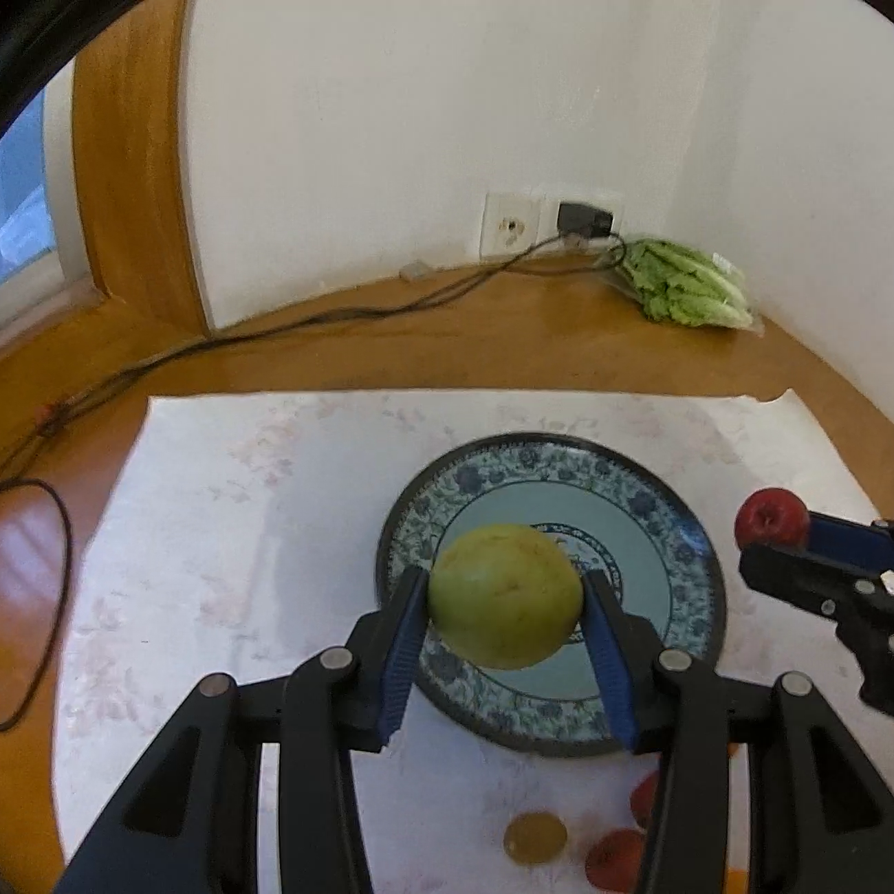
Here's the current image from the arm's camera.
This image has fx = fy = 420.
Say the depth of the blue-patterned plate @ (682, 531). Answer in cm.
That's 22.3 cm.
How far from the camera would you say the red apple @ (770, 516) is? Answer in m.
Its depth is about 0.128 m.
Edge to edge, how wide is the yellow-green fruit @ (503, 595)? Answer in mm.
About 41 mm.
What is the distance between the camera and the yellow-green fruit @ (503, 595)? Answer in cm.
Close to 9.7 cm.
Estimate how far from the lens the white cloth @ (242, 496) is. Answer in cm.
Maybe 21.0 cm.
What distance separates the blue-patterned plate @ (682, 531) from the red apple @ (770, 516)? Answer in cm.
Just about 9.7 cm.
